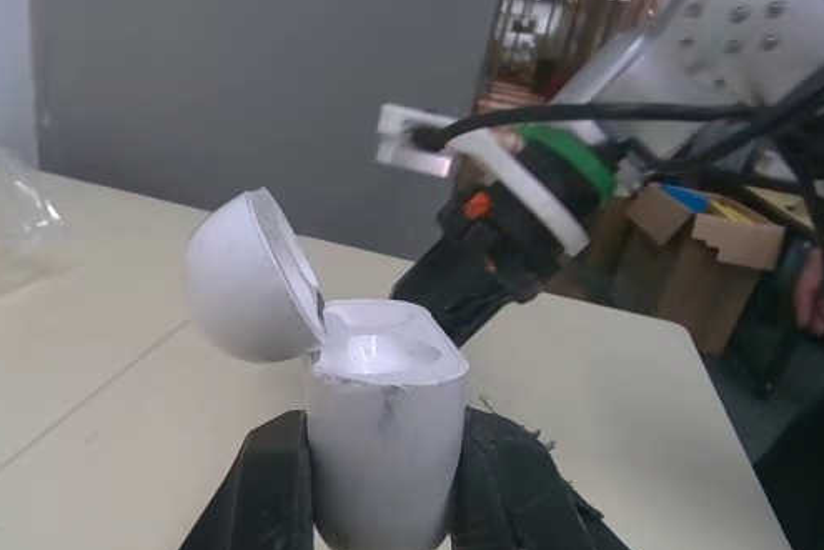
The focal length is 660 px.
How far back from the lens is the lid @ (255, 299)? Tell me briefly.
From where the picture was taken, the lid @ (255, 299) is about 7.9 cm away.
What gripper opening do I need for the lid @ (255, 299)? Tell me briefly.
The lid @ (255, 299) measures 1.6 cm across.
